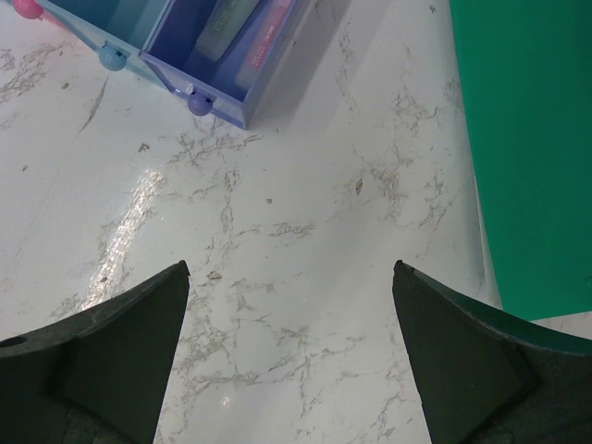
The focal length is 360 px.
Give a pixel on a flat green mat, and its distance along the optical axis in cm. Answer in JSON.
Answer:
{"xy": [527, 139], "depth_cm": 29.0}

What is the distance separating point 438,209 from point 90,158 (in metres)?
0.313

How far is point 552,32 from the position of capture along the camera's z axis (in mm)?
290

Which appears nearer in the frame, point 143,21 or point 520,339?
point 520,339

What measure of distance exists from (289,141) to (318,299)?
14.3 cm

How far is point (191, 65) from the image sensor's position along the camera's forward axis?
30.7 centimetres

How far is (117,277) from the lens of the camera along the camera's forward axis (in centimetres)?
31.6

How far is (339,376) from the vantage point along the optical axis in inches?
12.92

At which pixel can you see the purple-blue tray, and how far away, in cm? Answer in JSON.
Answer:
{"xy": [180, 51], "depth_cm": 28.7}

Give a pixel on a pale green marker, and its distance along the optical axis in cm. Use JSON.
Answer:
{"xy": [225, 23], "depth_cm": 29.8}

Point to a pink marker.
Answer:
[268,32]

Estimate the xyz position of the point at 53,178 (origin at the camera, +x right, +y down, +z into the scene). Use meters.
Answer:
(-0.209, -0.039, 0.311)

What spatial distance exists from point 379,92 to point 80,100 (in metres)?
0.262

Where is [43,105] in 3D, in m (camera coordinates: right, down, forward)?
(-0.217, -0.101, 0.309)

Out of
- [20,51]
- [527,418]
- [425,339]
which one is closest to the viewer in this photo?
[527,418]

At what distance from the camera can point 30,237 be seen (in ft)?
1.022

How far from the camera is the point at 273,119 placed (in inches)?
12.55

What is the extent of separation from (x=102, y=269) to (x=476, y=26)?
1.232 feet

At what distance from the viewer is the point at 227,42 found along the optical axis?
0.988 ft

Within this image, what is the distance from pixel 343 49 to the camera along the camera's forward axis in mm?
320

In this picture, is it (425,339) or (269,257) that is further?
(269,257)
